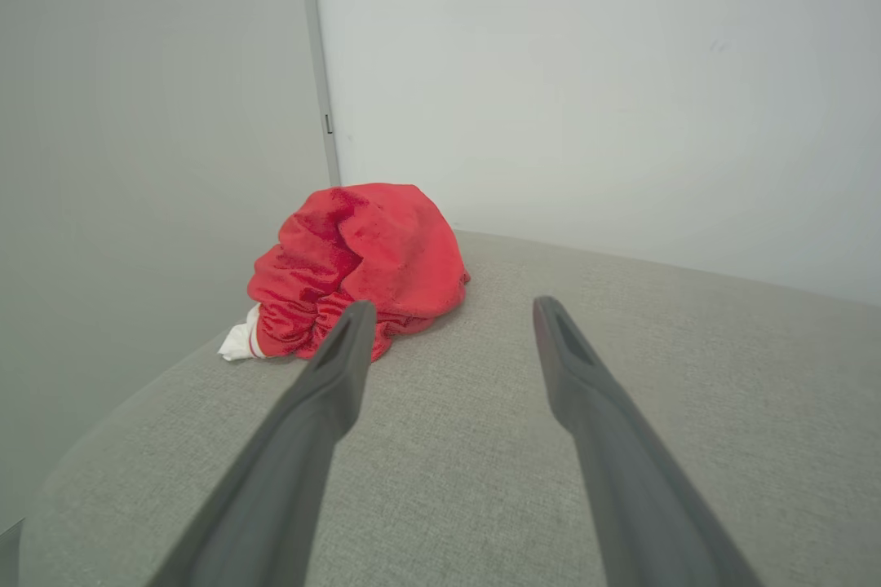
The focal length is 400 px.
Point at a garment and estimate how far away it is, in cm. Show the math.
Location: (368, 243)
Endpoints: (254, 271), (466, 271)
Size in the image = 466 − 254 = 212 px
True size ≈ 18.0 cm
Depth = focal length × true size / size in the image = 400 × 18.0 / 212 = 34.0 cm
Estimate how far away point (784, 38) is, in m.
0.50
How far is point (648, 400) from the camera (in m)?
0.28
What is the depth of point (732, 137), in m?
0.57
